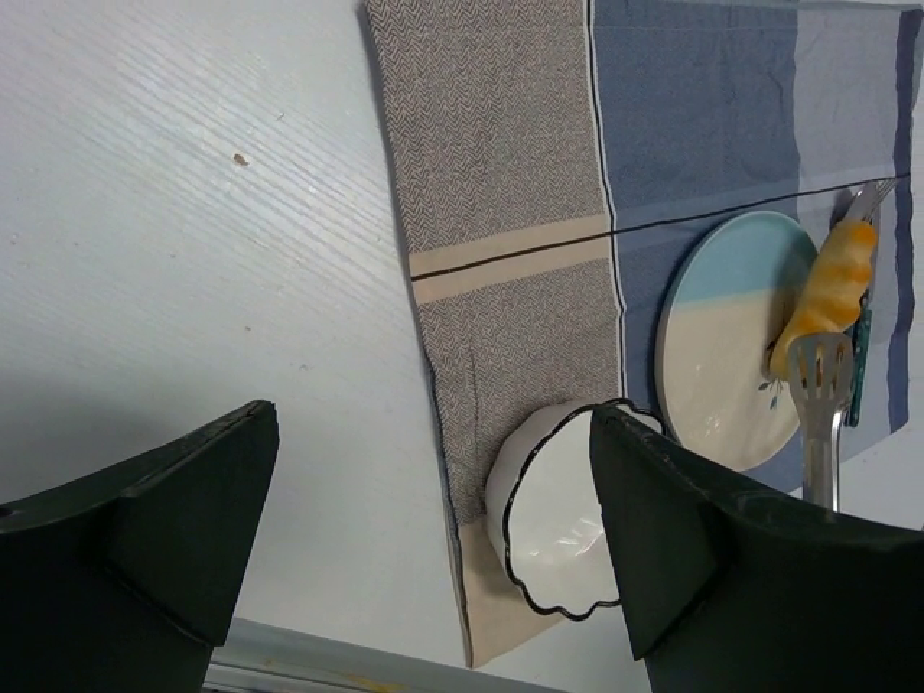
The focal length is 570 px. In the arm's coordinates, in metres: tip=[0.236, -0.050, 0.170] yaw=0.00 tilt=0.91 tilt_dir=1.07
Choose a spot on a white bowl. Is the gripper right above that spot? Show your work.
White bowl: at (546, 534)
Where the gripper would land: (279, 353)
Error right in the image ≈ 0.169 m
Error up in the image ≈ -0.132 m
Image right, in the arm's axes = (cos(yaw), sin(yaw)) = (cos(0.00), sin(0.00)) = (1.000, 0.000)
Image up, in the arm's axes = (-sin(yaw), cos(yaw)) = (0.000, 1.000)
Move = error right × image right + error up × image up = 0.169 × (1.000, 0.000) + (-0.132) × (0.000, 1.000) = (0.169, -0.132) m
New position = tip + move = (0.236, -0.050) + (0.169, -0.132) = (0.405, -0.182) m
Length of the move = √(0.169² + (-0.132)²) = 0.214 m
Lined up (within 0.02 m)? 0.214 ≥ 0.02, so no
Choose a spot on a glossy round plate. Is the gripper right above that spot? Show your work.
Glossy round plate: at (729, 303)
Where the gripper would land: (279, 353)
Error right in the image ≈ 0.337 m
Error up in the image ≈ 0.019 m
Image right, in the arm's axes = (cos(yaw), sin(yaw)) = (cos(0.00), sin(0.00)) = (1.000, 0.000)
Image up, in the arm's axes = (-sin(yaw), cos(yaw)) = (0.000, 1.000)
Move = error right × image right + error up × image up = 0.337 × (1.000, 0.000) + 0.019 × (0.000, 1.000) = (0.337, 0.019) m
New position = tip + move = (0.236, -0.050) + (0.337, 0.019) = (0.573, -0.031) m
Length of the move = √(0.337² + 0.019²) = 0.338 m
Lined up (within 0.02 m)? 0.338 ≥ 0.02, so no
